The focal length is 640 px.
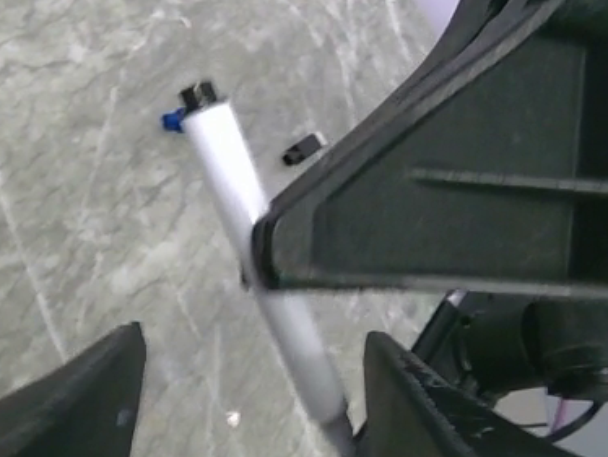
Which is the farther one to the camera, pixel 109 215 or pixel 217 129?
pixel 109 215

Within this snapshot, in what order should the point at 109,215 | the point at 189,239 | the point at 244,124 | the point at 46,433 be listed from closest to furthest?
1. the point at 46,433
2. the point at 109,215
3. the point at 189,239
4. the point at 244,124

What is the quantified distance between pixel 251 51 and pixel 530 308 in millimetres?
268

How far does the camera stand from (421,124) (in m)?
0.12

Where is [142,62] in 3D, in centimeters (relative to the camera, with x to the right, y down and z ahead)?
(-10.2, -10.4, 40.3)

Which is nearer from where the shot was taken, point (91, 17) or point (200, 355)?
point (200, 355)

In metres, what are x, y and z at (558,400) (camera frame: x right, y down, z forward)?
(0.217, 0.147, 0.542)

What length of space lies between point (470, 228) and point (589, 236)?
27 mm

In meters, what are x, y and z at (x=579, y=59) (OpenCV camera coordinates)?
(0.057, -0.035, 0.136)

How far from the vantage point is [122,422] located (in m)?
0.12

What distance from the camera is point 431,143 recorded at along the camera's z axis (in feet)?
0.41

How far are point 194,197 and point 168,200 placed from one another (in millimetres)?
19

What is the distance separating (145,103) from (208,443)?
0.681 feet

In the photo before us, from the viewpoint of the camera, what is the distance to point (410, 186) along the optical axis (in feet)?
0.41

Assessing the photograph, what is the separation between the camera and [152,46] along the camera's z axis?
41.2cm

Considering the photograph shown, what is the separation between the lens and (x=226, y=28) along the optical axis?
459 mm

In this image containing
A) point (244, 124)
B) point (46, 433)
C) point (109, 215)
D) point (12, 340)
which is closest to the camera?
point (46, 433)

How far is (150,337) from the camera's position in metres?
0.34

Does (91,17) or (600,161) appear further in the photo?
(91,17)

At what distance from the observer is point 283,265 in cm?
11.6

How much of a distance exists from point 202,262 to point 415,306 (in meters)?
0.18

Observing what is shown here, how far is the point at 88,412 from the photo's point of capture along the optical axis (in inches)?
4.04

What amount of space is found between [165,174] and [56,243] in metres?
0.08
